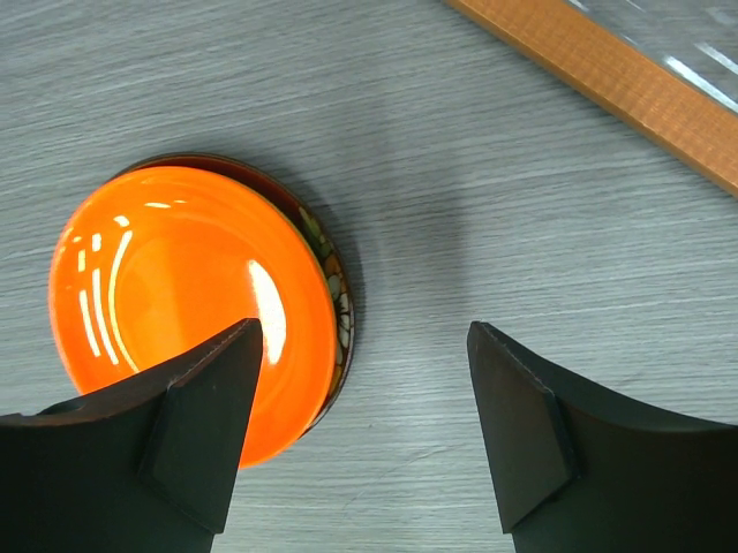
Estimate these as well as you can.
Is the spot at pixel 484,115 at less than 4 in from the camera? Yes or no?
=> No.
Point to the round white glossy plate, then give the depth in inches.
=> Not in this picture.
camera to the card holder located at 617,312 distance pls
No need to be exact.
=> Not in view.
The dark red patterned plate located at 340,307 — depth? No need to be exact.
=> 8 in.
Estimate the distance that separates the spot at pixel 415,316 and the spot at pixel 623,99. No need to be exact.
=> 5 in.
